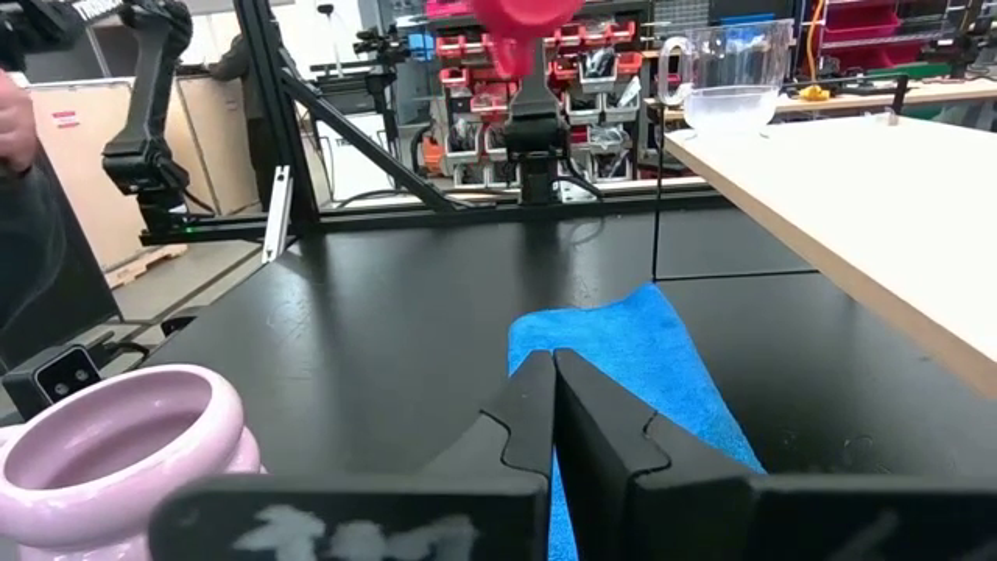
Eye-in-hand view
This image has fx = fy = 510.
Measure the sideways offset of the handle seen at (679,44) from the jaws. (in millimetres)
right by 116 mm
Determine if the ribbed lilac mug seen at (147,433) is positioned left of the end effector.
yes
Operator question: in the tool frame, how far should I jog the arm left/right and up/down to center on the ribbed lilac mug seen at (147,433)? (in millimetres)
left by 180 mm / down by 96 mm
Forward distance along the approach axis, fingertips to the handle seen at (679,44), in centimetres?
30.2 cm
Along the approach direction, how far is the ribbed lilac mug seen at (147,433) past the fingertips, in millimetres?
103 mm
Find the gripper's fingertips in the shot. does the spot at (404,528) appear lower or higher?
lower
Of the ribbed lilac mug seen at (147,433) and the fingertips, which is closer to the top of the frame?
the fingertips
